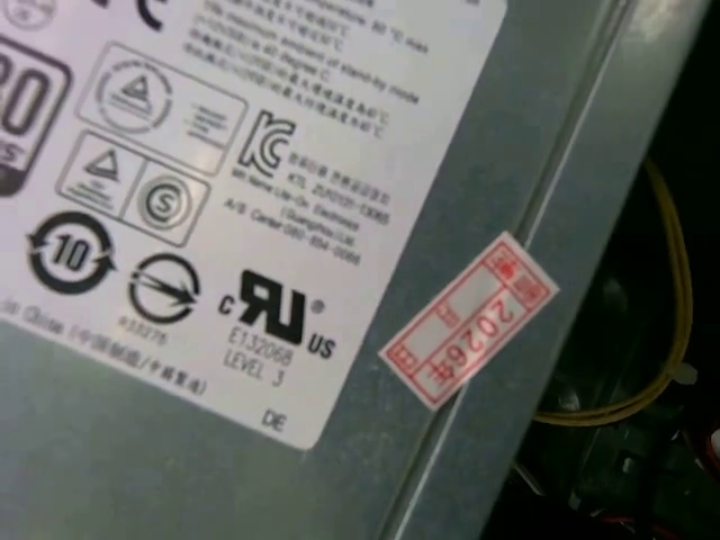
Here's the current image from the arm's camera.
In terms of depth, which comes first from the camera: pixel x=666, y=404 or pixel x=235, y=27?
pixel x=235, y=27
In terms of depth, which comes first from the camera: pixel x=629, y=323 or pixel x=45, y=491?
pixel x=45, y=491
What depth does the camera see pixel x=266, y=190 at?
37 mm
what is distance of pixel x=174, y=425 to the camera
37 mm
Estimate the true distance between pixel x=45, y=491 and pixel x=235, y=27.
42 mm
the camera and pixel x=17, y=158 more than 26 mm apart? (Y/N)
Y
